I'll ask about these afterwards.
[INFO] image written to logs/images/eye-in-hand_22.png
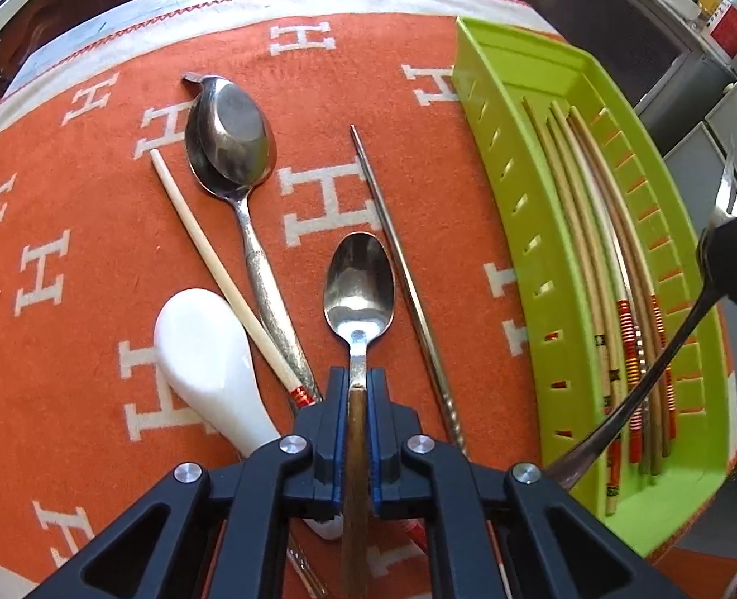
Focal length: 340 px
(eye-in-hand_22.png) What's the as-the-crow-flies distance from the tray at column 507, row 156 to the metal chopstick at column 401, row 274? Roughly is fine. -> 8 centimetres
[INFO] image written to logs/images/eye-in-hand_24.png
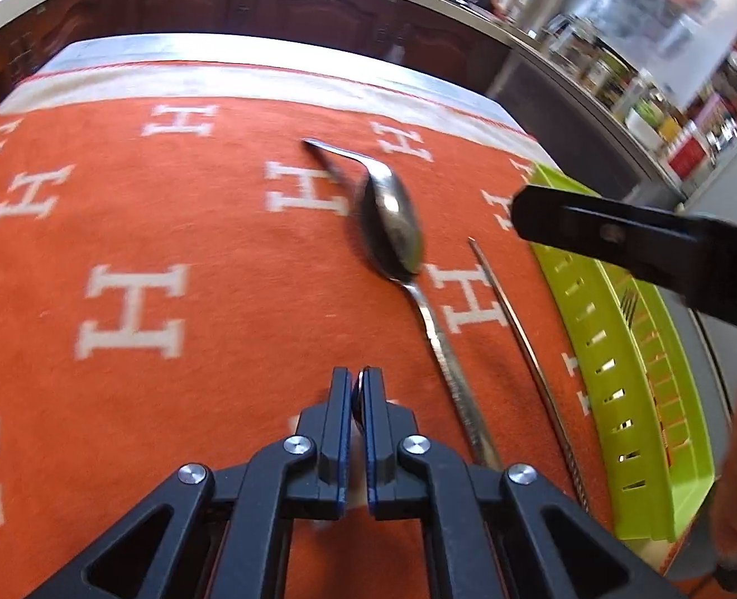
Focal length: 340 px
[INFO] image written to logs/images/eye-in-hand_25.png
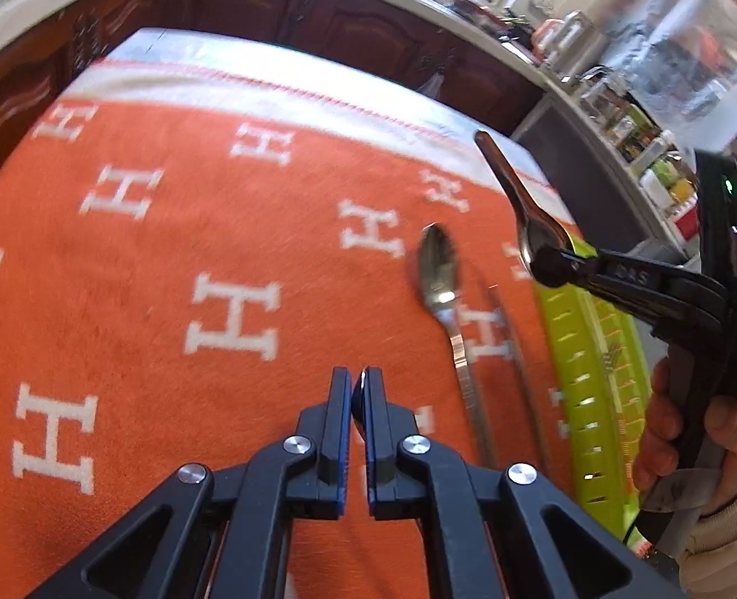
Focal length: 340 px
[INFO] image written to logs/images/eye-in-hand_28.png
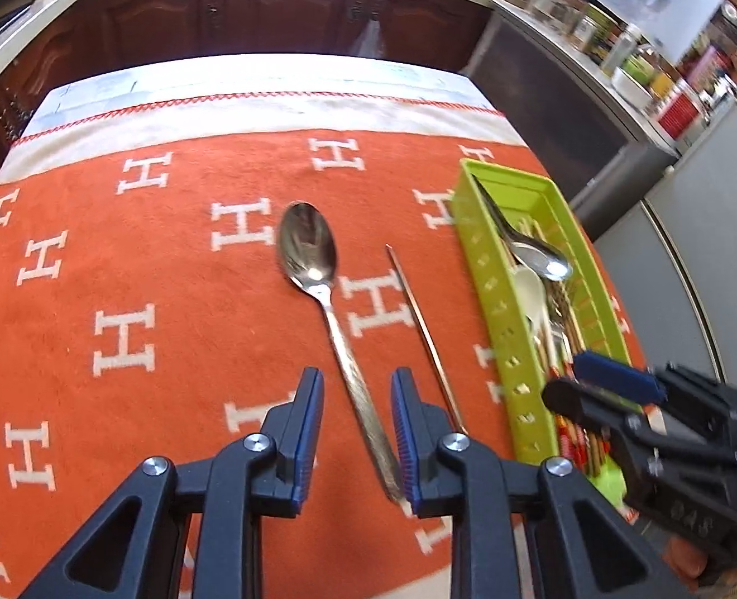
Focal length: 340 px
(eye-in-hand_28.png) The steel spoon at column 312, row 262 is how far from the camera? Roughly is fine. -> 22 centimetres
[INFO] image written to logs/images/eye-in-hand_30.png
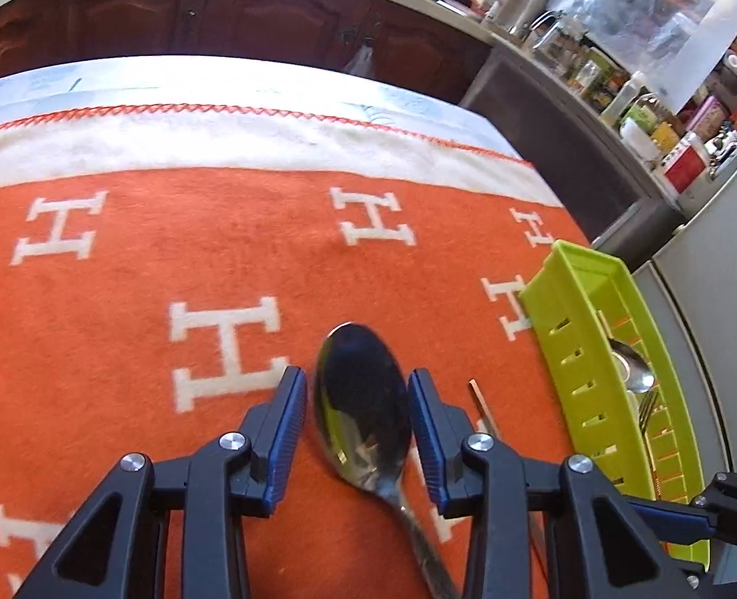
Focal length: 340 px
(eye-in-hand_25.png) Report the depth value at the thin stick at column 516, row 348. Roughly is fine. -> 25 centimetres
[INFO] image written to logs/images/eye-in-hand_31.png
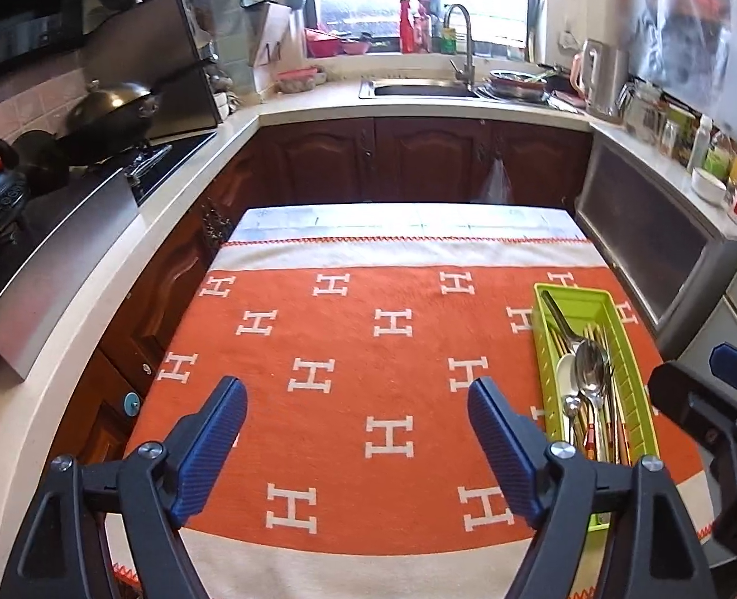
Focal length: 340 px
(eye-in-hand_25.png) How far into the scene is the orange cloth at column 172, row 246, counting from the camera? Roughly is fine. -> 17 centimetres
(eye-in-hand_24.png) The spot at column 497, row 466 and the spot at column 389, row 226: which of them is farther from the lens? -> The spot at column 389, row 226
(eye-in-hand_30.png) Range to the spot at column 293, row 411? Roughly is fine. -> 10 centimetres
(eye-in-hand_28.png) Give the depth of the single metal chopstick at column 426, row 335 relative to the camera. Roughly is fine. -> 23 centimetres
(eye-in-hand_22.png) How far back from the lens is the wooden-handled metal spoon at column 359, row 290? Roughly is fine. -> 14 centimetres
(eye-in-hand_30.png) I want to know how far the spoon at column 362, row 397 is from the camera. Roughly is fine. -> 11 centimetres
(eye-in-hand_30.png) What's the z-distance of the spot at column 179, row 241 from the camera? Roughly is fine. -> 14 centimetres
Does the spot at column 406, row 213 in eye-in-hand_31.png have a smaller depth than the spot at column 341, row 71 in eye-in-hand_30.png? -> Yep
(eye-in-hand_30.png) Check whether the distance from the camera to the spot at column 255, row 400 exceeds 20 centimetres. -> Nope
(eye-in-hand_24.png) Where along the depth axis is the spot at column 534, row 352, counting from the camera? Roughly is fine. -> 19 centimetres
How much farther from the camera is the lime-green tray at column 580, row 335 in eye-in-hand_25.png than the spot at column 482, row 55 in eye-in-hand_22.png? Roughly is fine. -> 11 centimetres
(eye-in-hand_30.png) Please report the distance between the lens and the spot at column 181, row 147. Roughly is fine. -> 16 centimetres
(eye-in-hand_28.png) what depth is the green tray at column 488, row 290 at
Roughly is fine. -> 25 centimetres
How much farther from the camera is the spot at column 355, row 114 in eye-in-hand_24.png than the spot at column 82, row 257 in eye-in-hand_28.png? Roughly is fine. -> 8 centimetres
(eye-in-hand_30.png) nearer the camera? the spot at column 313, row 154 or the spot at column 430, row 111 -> The spot at column 313, row 154
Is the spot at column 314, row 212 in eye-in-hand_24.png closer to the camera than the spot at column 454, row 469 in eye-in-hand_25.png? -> Nope
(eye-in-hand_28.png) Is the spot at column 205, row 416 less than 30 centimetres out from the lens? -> Yep
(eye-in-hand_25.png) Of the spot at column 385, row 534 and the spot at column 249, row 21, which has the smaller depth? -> The spot at column 385, row 534
